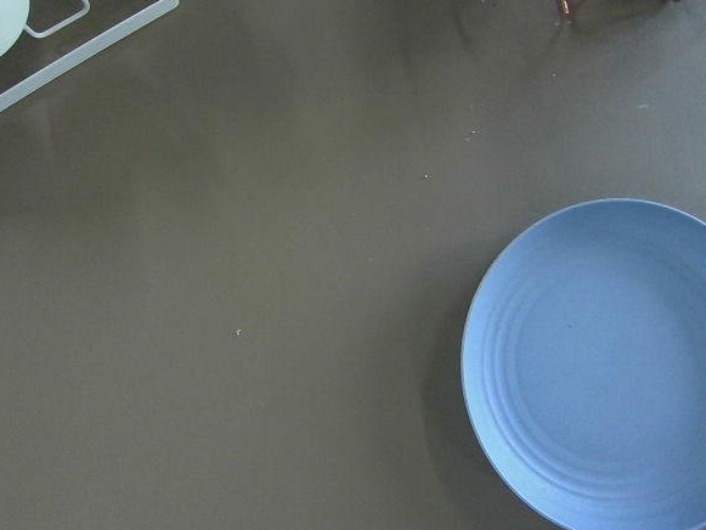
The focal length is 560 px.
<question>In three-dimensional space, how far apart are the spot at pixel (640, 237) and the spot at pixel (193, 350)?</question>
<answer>32.2 centimeters</answer>
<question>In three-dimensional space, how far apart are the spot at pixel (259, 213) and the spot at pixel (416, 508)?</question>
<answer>23.0 centimeters</answer>
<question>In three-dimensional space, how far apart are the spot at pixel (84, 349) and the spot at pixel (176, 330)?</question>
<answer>6.2 centimeters</answer>
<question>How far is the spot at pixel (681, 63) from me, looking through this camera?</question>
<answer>43.3 centimeters</answer>
